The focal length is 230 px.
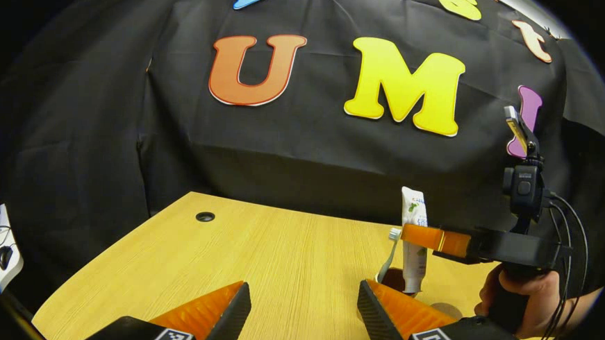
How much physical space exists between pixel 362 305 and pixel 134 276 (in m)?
0.393

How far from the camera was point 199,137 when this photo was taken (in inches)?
24.28

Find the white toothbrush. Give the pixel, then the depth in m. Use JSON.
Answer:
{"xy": [394, 235], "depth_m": 0.272}

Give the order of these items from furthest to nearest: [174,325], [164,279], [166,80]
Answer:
1. [166,80]
2. [164,279]
3. [174,325]

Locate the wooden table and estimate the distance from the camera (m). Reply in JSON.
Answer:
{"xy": [255, 266], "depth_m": 0.381}

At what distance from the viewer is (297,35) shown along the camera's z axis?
1.799 feet

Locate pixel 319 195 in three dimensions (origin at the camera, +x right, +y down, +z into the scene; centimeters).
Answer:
(4.9, 8.5, 65.0)

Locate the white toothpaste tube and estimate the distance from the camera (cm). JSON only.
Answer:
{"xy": [415, 265], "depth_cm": 24.6}

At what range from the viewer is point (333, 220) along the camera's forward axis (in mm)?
621

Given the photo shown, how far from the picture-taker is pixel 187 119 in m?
0.599

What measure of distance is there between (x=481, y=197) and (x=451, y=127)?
312 millimetres

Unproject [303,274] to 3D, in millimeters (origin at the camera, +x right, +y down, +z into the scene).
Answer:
(1, 226, 381)

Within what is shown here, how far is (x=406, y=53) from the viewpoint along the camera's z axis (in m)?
0.501

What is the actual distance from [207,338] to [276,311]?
0.270m

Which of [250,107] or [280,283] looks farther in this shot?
[250,107]

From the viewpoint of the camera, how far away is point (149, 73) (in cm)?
52.1

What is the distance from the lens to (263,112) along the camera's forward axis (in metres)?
0.599

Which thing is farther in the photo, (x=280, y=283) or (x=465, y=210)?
(x=465, y=210)

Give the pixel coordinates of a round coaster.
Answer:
(443,309)

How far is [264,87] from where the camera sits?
23.06 inches

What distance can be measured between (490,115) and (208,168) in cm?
91.5
